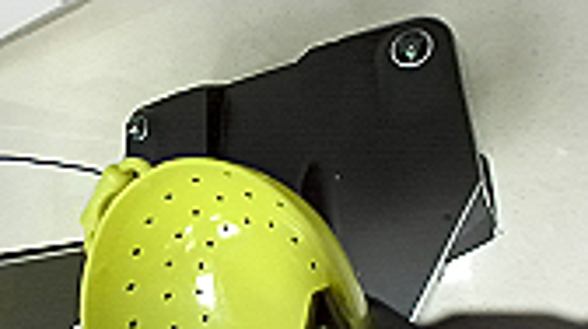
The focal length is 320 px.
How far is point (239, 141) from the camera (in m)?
0.595
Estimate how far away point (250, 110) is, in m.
0.601
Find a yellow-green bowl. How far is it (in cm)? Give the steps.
Location: (211, 253)
Endpoints: (85, 243), (337, 243)
Size in pixels = 337 - 85 = 252 px
True size: about 11.6 cm
Depth = focal length * true size / size in pixels = 320 * 11.6 / 252 = 14.7 cm
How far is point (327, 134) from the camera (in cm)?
46.4
